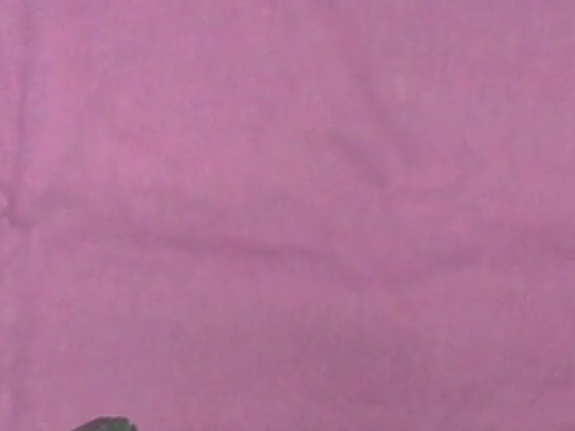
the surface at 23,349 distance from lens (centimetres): 34.7
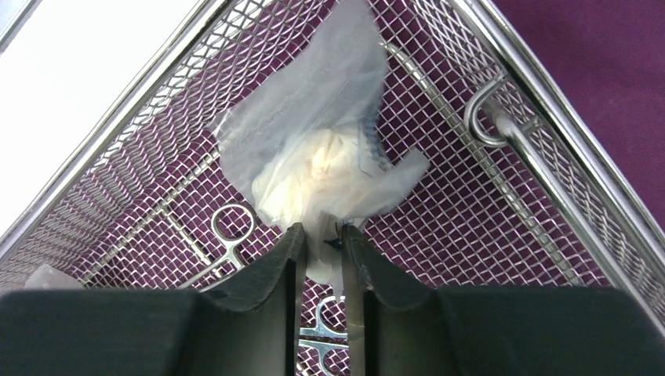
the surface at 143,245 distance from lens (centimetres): 20.4
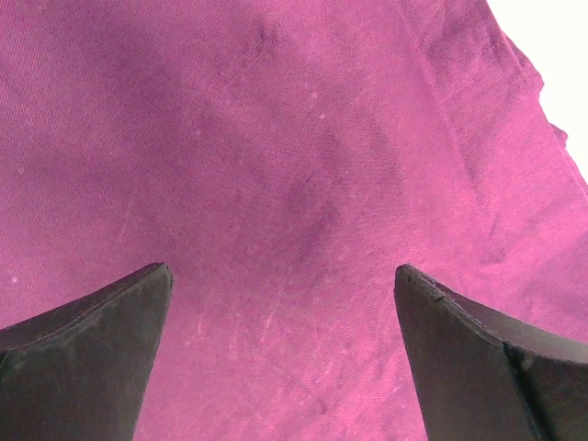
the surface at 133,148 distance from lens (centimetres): 16.0
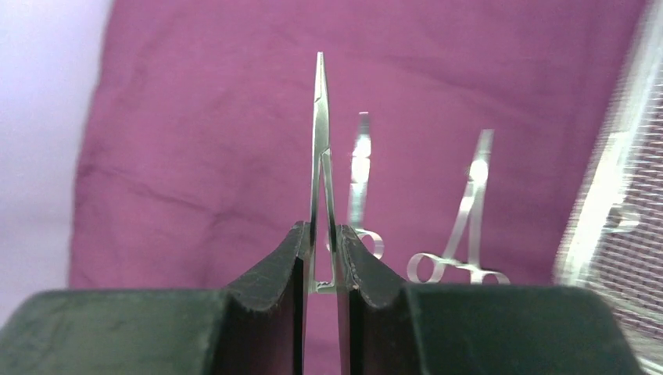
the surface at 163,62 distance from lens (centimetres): 44.0
